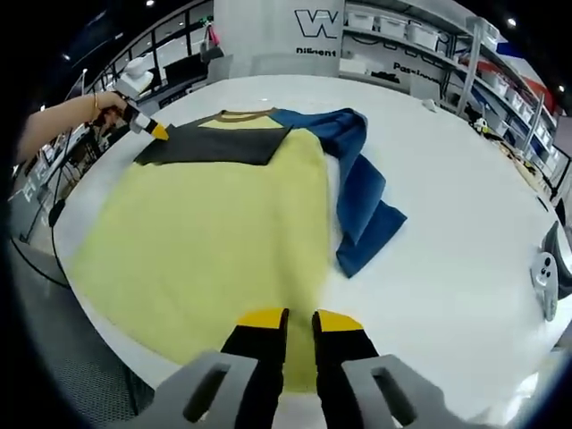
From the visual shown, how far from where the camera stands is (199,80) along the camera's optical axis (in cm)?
168.4

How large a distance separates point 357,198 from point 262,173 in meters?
0.107

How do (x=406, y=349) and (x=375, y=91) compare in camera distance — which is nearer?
(x=406, y=349)

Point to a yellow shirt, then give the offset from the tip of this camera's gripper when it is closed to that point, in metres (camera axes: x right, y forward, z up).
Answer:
[214, 232], offset (-0.084, 0.029, 0.048)

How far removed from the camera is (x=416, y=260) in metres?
0.142

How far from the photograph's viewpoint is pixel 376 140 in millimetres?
273

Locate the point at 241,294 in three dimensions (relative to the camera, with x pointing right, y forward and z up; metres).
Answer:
(-0.040, 0.125, -0.051)

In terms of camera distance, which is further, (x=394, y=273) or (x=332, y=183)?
(x=332, y=183)

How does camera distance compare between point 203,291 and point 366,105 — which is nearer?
point 203,291

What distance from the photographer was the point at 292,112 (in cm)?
31.9

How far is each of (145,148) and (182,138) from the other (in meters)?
0.103

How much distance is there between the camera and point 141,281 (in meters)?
0.123

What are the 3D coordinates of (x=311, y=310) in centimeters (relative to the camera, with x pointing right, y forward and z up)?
(1.0, 11.5, -5.7)

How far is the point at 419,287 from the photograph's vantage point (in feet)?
0.415

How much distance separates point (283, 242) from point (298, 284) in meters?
0.037

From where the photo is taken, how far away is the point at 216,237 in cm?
15.4

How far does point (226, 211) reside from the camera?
0.563 ft

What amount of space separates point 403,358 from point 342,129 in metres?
0.267
